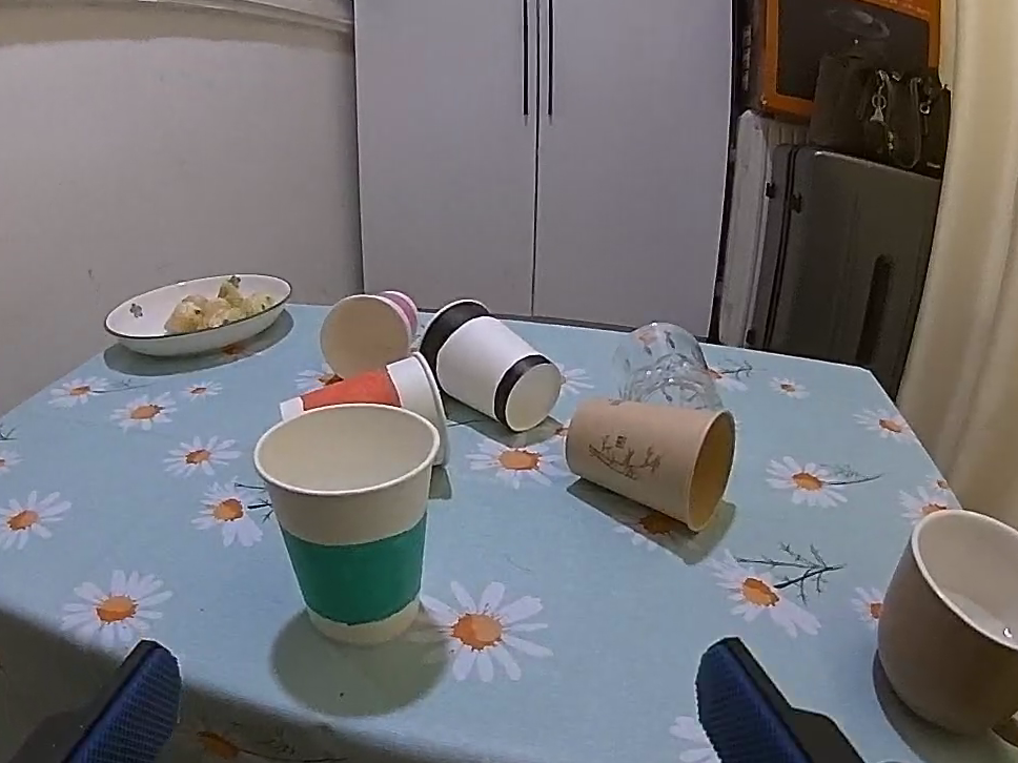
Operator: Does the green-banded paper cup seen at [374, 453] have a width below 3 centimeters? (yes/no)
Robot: no
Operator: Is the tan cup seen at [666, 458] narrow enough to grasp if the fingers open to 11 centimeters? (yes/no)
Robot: yes
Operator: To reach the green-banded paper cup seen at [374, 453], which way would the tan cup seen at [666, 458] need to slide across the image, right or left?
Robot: left
